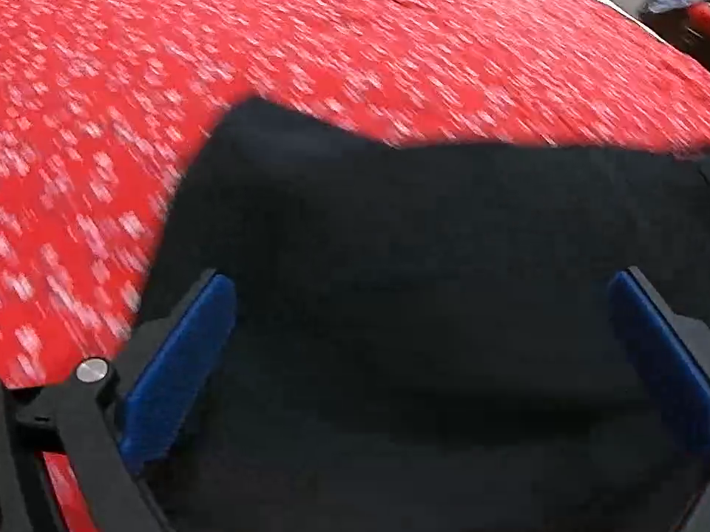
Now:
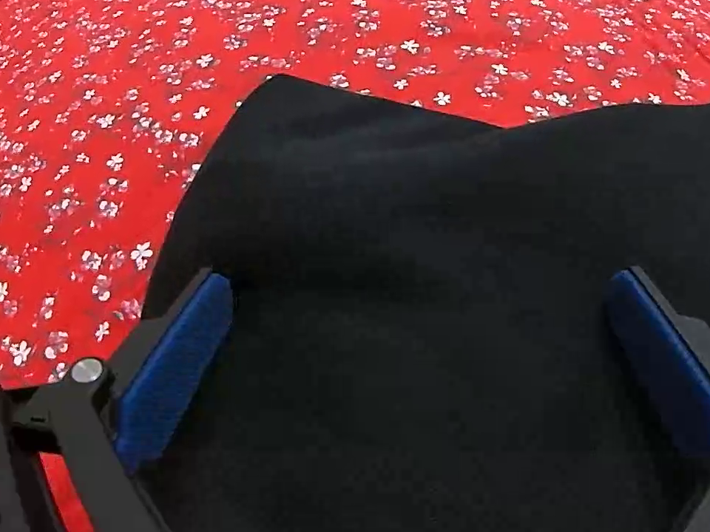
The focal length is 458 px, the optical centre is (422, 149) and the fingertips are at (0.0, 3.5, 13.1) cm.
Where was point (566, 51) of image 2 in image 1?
[456, 121]
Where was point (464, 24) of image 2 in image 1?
[379, 96]
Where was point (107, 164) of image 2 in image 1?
[97, 162]
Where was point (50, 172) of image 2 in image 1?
[43, 160]
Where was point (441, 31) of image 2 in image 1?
[361, 99]
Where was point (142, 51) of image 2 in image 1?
[118, 81]
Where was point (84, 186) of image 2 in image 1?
[77, 175]
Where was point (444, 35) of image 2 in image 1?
[363, 102]
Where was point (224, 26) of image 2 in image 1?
[188, 72]
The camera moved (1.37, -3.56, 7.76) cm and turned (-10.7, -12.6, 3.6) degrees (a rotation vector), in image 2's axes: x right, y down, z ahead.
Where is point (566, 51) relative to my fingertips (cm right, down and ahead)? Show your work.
In image 1: (456, 121)
Lens distortion: too large to triangulate
Depth ≈ 28.1 cm
Right of the camera ≈ 9.3 cm
Down from the camera ≈ -6.3 cm
Offset = (right, down, depth) - fingertips = (9.3, -6.3, 28.1) - (0.0, 3.5, 13.1) = (9.3, -9.8, 15.0) cm
Between the fingers? no
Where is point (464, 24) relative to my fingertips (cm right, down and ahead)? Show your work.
In image 1: (379, 96)
Lens distortion: too large to triangulate
Depth ≈ 29.5 cm
Right of the camera ≈ 2.8 cm
Down from the camera ≈ -8.3 cm
Offset = (right, down, depth) - fingertips = (2.8, -8.3, 29.5) - (0.0, 3.5, 13.1) = (2.8, -11.8, 16.4) cm
Between the fingers? no
